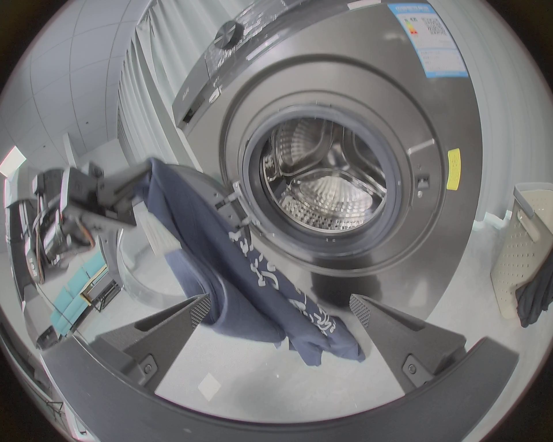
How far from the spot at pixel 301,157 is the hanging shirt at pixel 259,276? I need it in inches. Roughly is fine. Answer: Around 20 inches
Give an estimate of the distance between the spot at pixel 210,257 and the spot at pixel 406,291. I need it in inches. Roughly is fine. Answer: Around 17 inches
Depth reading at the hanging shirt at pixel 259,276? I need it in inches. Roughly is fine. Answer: Around 7 inches
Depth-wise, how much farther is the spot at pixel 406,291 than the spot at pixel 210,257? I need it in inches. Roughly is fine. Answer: Around 4 inches
